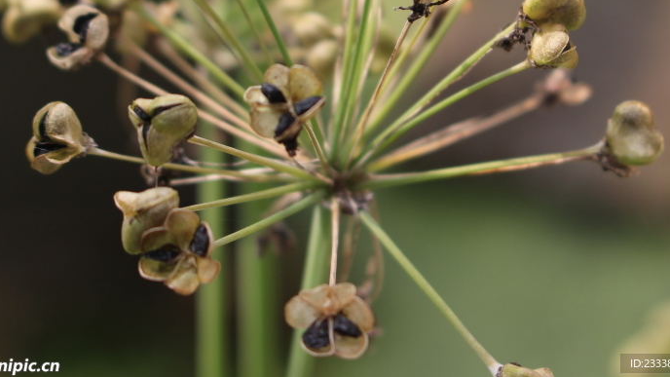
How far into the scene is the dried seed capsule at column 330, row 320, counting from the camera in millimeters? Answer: From the lens, the dried seed capsule at column 330, row 320 is about 65 millimetres away.
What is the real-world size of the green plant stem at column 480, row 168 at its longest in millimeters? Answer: The longest measurement of the green plant stem at column 480, row 168 is around 19 millimetres.
